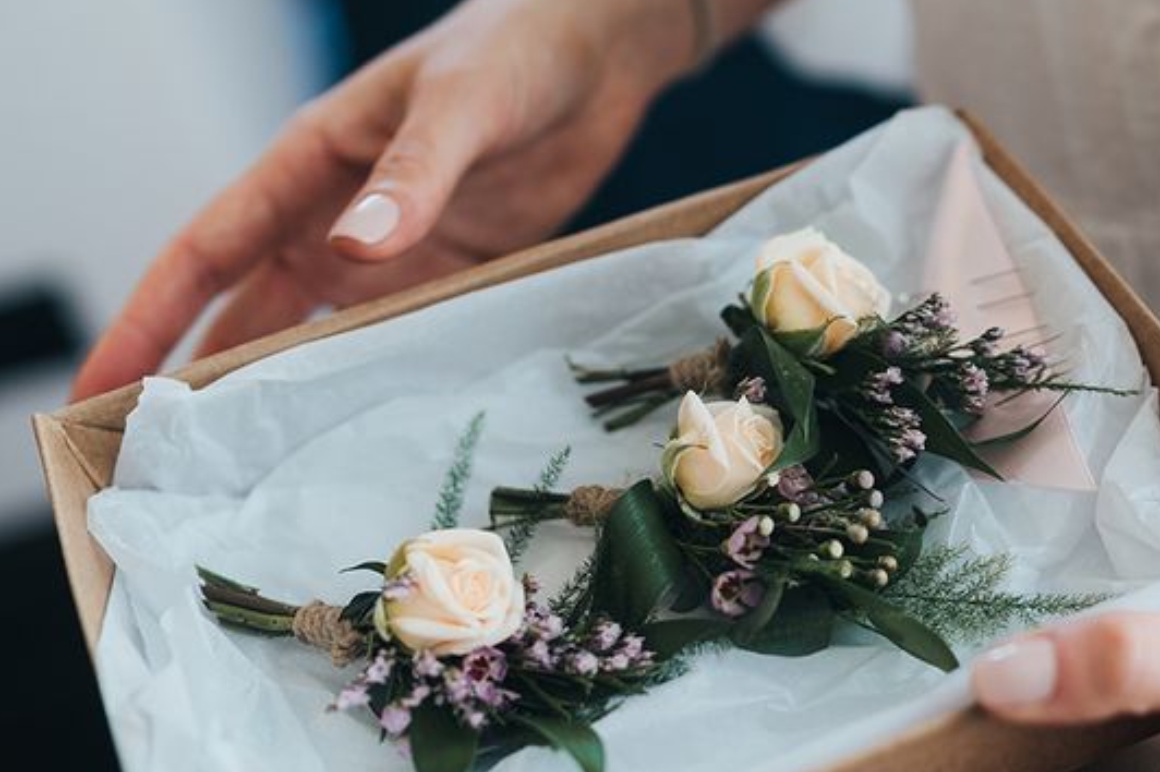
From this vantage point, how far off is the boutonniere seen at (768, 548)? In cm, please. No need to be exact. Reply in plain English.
The boutonniere seen at (768, 548) has a depth from the camera of 52 cm.
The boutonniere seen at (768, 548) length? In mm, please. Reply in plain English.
The estimate for the length of the boutonniere seen at (768, 548) is 134 mm.
